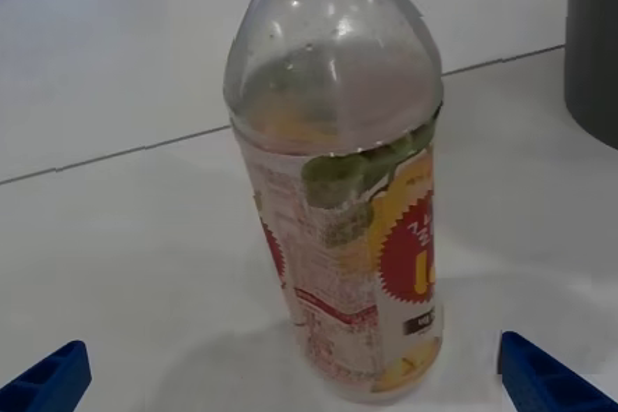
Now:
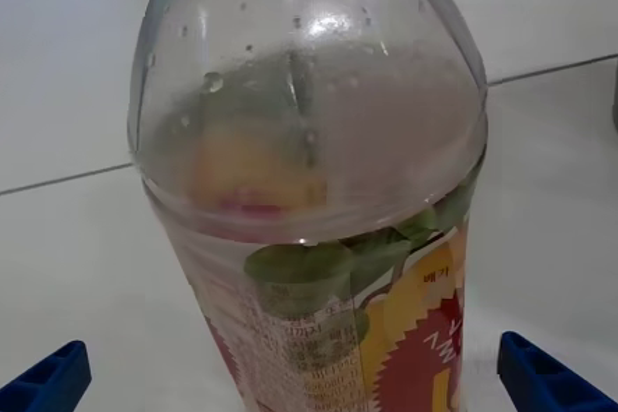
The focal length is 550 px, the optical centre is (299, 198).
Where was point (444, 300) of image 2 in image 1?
[419, 199]
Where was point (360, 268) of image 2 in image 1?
[369, 172]
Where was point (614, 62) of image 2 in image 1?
[562, 51]
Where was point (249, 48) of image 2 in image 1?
[308, 45]
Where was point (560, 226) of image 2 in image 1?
[517, 180]
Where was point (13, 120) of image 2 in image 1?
[50, 109]
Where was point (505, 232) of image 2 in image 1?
[474, 186]
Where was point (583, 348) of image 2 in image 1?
[532, 267]
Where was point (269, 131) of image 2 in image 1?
[319, 91]
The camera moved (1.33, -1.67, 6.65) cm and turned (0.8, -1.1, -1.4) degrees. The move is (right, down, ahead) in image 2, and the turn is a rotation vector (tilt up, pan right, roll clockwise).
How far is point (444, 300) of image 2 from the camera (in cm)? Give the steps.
In image 1: (419, 199)
Lens distortion: small
With the camera's turn undone = (419, 199) rotated by (-0.8, 1.1, 1.4) degrees = (430, 210)
Disparity in y = 210 - 300 = -90 px
Pixels from centre = 210 - 198 = 12 px
Depth = (focal length * move down - pixels from centre * move ahead) / disparity = (550 * (-1.67) - 12 * 6.65) / (-90) = (-918.5 - 79.8) / (-90) = -998.3 / (-90) = 11.1 cm
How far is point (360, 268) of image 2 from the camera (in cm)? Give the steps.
In image 1: (369, 172)
Lens distortion: small
With the camera's turn undone = (369, 172) rotated by (-0.8, 1.1, 1.4) degrees = (380, 181)
Disparity in y = 181 - 268 = -87 px
Pixels from centre = 181 - 198 = -17 px
Depth = (focal length * move down - pixels from centre * move ahead) / disparity = (550 * (-1.67) - (-17) * 6.65) / (-87) = (-918.5 - (-113.05)) / (-87) = -805.45 / (-87) = 9.3 cm
